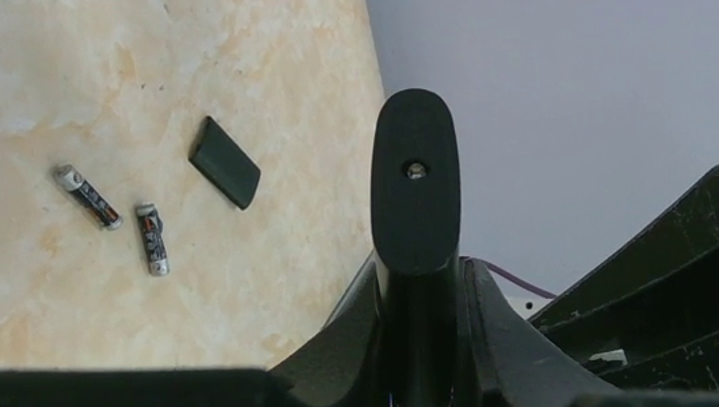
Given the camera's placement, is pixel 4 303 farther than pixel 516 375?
Yes

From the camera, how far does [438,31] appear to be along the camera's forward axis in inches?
29.93

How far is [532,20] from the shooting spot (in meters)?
0.712

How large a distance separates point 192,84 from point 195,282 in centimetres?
13.3

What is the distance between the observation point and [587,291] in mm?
177

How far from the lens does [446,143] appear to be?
0.097m

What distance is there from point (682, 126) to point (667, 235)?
2.102ft

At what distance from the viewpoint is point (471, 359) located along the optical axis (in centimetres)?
9.5

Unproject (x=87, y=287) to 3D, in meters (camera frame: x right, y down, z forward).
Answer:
(-0.141, 0.044, 0.320)

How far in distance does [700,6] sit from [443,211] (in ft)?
2.338

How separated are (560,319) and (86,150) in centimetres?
26.2

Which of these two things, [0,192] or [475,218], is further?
[475,218]

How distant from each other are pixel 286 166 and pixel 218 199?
0.102m

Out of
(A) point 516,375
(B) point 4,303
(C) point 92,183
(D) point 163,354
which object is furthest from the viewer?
(D) point 163,354

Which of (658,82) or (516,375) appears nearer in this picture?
(516,375)

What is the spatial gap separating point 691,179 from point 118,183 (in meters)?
0.694

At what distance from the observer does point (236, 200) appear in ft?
1.426

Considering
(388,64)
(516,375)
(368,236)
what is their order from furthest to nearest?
(388,64)
(368,236)
(516,375)

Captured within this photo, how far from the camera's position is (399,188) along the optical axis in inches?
3.74

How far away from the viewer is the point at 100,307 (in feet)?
1.070

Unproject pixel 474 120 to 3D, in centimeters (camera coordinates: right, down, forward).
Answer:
(16.2, -11.6, 79.6)

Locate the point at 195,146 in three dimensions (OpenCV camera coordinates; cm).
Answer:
(-10.9, -3.9, 40.6)

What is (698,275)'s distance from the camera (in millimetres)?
157
